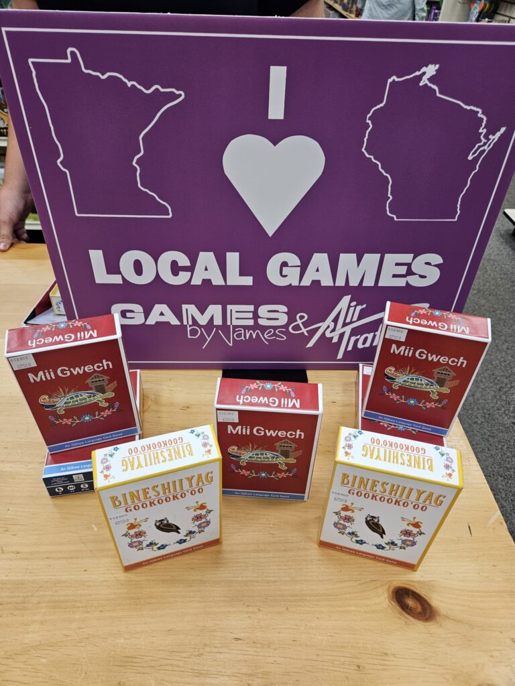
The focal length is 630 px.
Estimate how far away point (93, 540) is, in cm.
54.6
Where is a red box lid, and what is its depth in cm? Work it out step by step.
Location: (268, 396)
Edge pixels: (216, 393), (320, 398)
Apparent size = sqrt((320 - 216)^2 + (398 - 393)^2) = 104 px
Physical size: about 8.9 cm
Depth = focal length * physical size / apparent size = 630 * 8.9 / 104 = 53.9 cm
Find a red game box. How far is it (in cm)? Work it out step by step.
Location: (76, 380)
Edge pixels: (39, 326), (114, 439)
Apparent size = sqrt((114 - 39)^2 + (439 - 326)^2) = 136 px
Physical size: about 11.7 cm
Depth = focal length * physical size / apparent size = 630 * 11.7 / 136 = 54.2 cm
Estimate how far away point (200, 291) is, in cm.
63.6
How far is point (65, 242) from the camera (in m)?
0.596
